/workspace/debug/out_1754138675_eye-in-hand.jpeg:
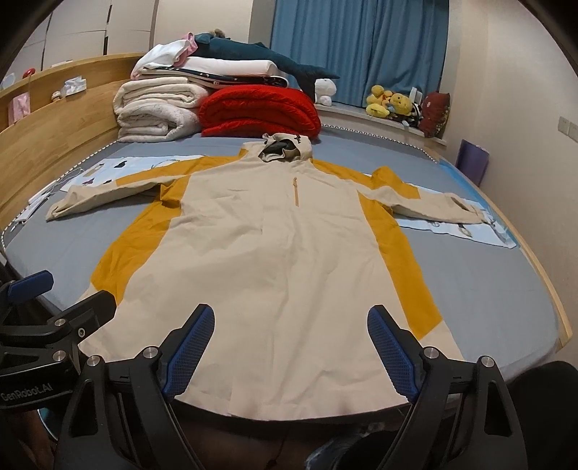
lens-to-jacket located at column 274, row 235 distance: 41.1cm.
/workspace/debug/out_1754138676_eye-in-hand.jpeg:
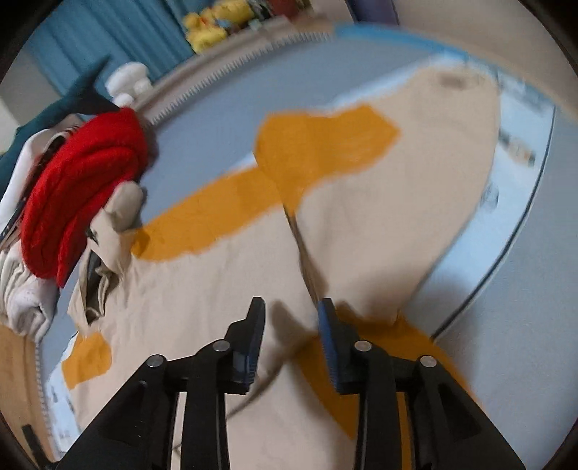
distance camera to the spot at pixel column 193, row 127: 47.3cm.
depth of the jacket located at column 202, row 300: 20.8cm.
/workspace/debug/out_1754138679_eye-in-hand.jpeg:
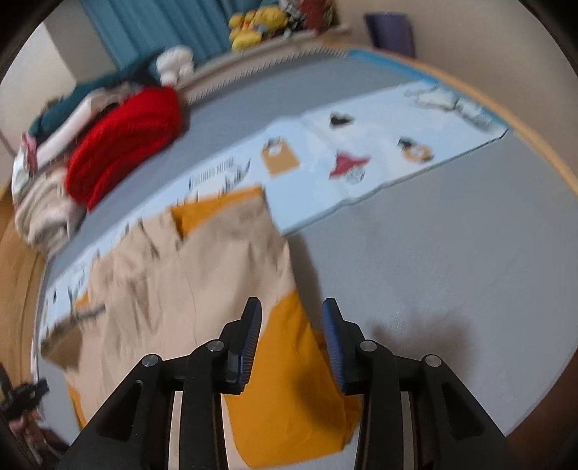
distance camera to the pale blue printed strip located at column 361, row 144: 36.4cm.
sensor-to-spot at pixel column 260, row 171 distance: 40.5cm.
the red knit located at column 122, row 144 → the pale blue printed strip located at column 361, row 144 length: 75.8cm.
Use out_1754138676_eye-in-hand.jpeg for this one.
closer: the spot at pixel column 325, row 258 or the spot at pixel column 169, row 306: The spot at pixel column 325, row 258.
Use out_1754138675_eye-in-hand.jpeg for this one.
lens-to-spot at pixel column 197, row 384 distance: 20.6cm.
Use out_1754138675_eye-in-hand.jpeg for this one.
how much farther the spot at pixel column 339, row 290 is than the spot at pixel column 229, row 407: 14.1cm.
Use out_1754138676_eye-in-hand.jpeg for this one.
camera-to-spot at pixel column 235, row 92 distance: 50.2cm.
